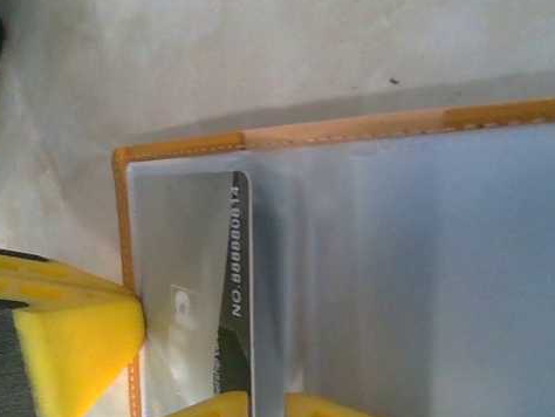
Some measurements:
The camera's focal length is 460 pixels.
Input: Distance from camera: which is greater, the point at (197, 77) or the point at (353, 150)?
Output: the point at (197, 77)
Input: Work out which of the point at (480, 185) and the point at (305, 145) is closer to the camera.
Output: the point at (480, 185)
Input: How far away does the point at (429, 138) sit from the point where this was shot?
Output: ~0.086 m
